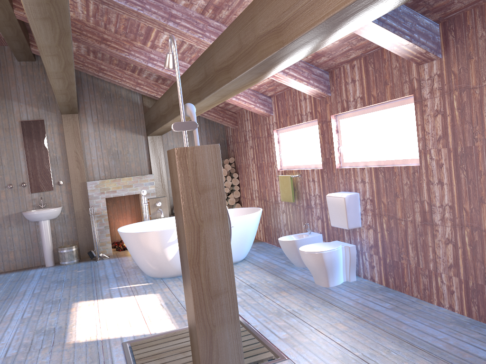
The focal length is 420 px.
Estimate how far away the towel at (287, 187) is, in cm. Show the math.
Endpoints: (285, 175), (288, 202)
Real size ≈ 36.3 cm
Apparent size = √((288 - 285)² + (202 - 175)²) = 27 px
Depth = focal length · real size / apparent size = 420 · 36.3 / 27 = 564.7 cm
